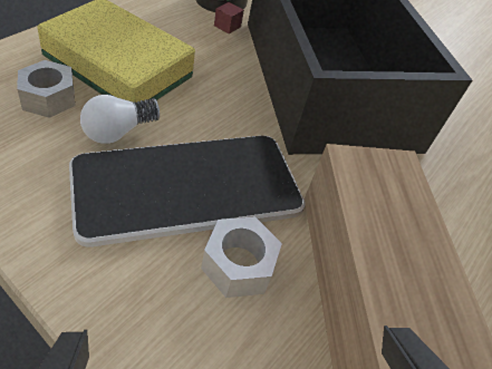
In the eye-in-hand camera, the up/down gap between the gripper's aim and the sponge at (116, 51) is 6cm up.
The lateral move that lines the hand up with the sponge at (116, 51) is 7cm left.
According to the wrist camera, the bulb at (115, 117) sits relative to the claw's center line at 2cm up.
The planar move that aligns the end effector with the point at (277, 10) is 6cm right and 9cm up.
Measured from the fingertips, the block at (393, 281) is 13cm away.
